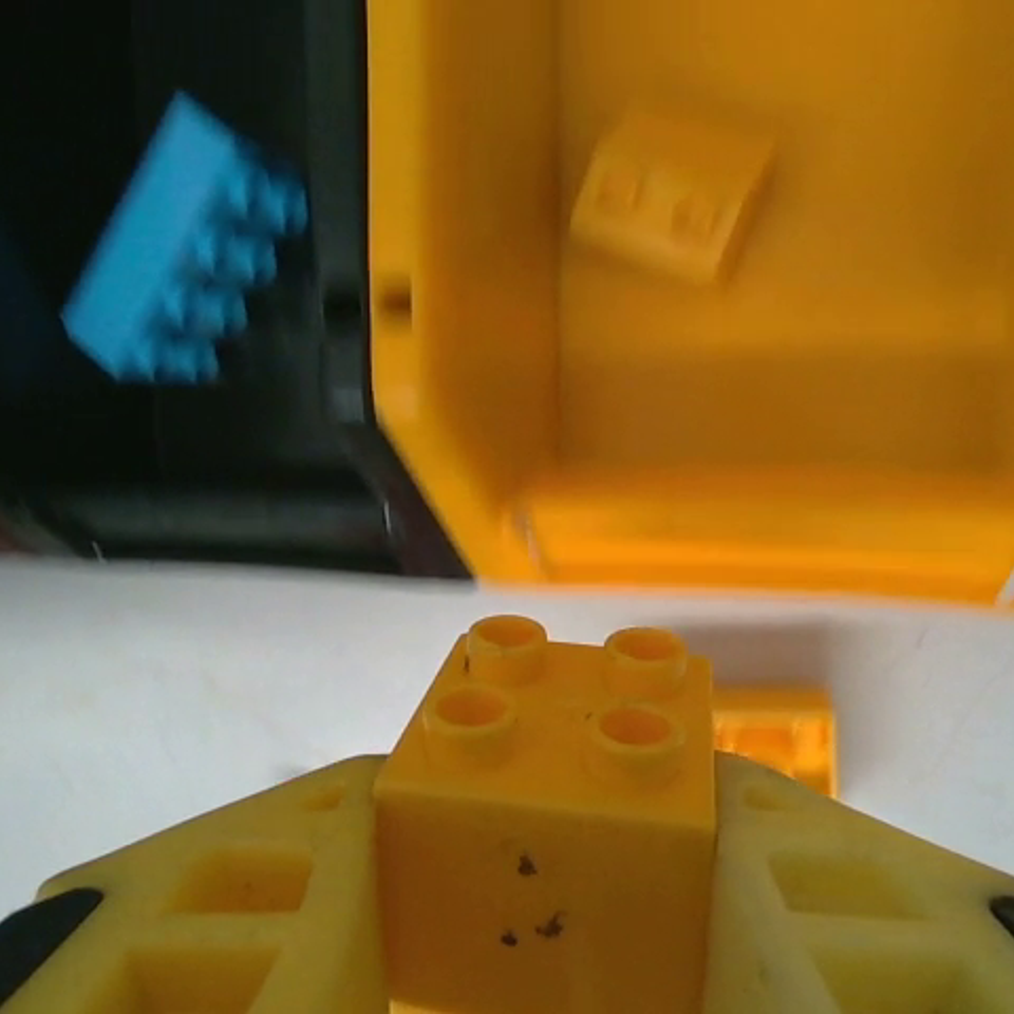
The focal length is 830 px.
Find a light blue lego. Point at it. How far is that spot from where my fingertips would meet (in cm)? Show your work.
Where the fingertips would meet: pixel (544, 803), depth ≈ 9.4 cm
Light blue lego: pixel (178, 243), depth ≈ 19.3 cm
Forward = object depth - fingertip depth = 19.3 - 9.4 = 9.9 cm
Right of the fingertips ≈ -8.4 cm
Down from the fingertips ≈ -9.5 cm
Straight-line distance = sqrt(forward^2 + right^2 + down^2) = sqrt(9.9^2 + (-8.4)^2 + (-9.5)^2) = 16.1 cm
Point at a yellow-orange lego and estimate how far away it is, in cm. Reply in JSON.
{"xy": [558, 729], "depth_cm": 8.5}
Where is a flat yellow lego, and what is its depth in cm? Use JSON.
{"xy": [674, 195], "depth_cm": 16.7}
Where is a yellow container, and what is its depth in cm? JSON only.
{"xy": [474, 317], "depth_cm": 15.0}
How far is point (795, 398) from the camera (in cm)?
18.8
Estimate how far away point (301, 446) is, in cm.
22.7
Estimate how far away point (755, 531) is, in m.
0.155
